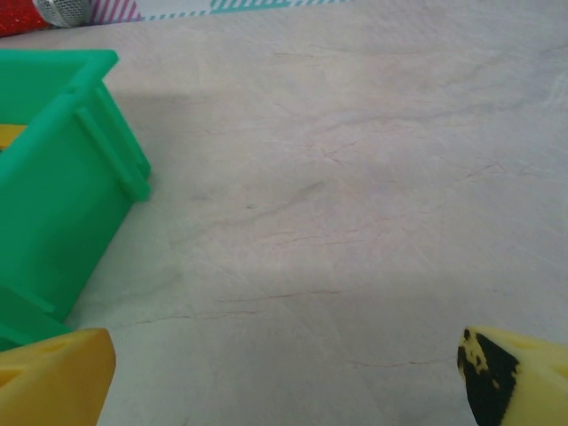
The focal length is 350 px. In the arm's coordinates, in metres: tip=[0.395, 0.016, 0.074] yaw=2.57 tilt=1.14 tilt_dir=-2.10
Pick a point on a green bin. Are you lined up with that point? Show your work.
Green bin: at (75, 169)
Where the gripper would land, going straight down: (300, 396)
Error right in the image ≈ -0.098 m
Error up in the image ≈ 0.087 m
Image right, in the arm's axes = (cos(yaw), sin(yaw)) = (cos(2.57), sin(2.57)) = (-0.841, 0.541)
Image up, in the arm's axes = (-sin(yaw), cos(yaw)) = (-0.541, -0.841)
Move = error right × image right + error up × image up = -0.098 × (-0.841, 0.541) + 0.087 × (-0.541, -0.841) = (0.035, -0.126) m
New position = tip + move = (0.395, 0.016) + (0.035, -0.126) = (0.430, -0.110) m
Length of the move = √(0.035² + (-0.126)²) = 0.131 m
Lined up (within 0.02 m)? 0.131 ≥ 0.02, so no
